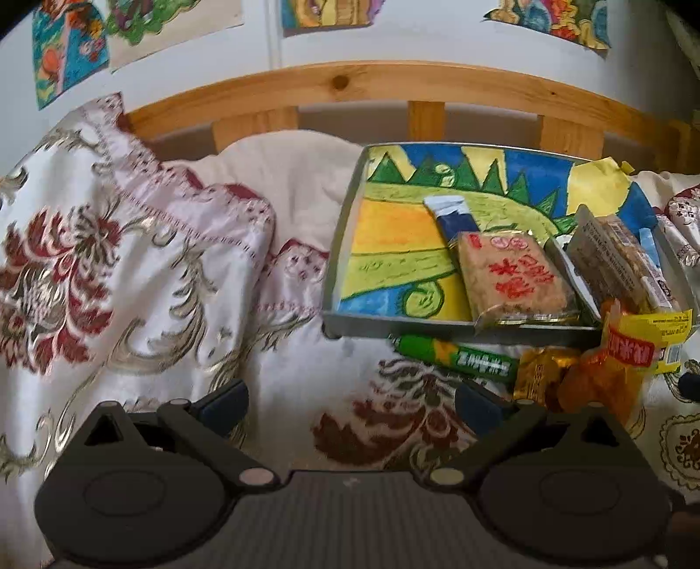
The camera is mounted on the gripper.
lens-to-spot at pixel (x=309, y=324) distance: 26.9 centimeters
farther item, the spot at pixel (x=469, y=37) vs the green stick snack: The spot at pixel (x=469, y=37)
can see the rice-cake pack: Yes
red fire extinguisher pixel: Not visible
